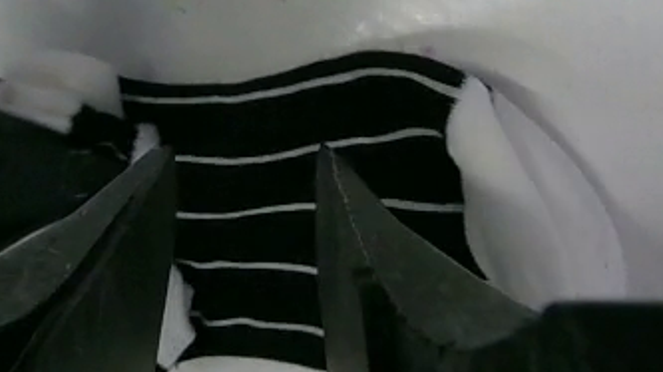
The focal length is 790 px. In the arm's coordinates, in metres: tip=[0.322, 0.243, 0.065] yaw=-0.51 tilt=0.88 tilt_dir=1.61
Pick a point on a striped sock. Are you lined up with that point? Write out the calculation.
Striped sock: pixel (275, 126)
Spot straight below the gripper: (364, 120)
Offset right in the picture ≈ -0.026 m
Offset up in the picture ≈ -0.004 m
Picture right, in the arm's axes = (cos(yaw), sin(yaw)) = (cos(-0.51), sin(-0.51)) = (0.873, -0.488)
Picture up, in the arm's axes = (-sin(yaw), cos(yaw)) = (0.488, 0.873)
Move = offset right · picture right + offset up · picture up = -0.026 · (0.873, -0.488) + (-0.004) · (0.488, 0.873) = (-0.025, 0.009) m
New position = tip + move = (0.322, 0.243) + (-0.025, 0.009) = (0.297, 0.252) m
Length of the move = √((-0.025)² + 0.009²) = 0.027 m
Lined up (within 0.02 m)? 0.027 ≥ 0.02, so no
